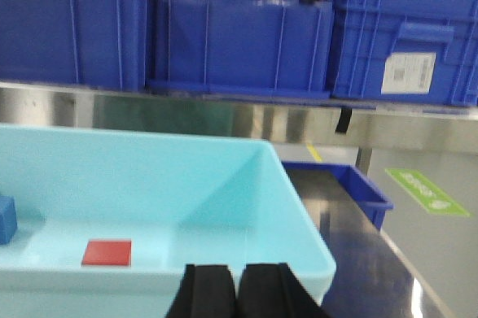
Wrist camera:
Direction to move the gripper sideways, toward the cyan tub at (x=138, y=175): left.
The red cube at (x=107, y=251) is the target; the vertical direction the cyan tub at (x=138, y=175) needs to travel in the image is down.
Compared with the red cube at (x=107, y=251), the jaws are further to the right in the image.
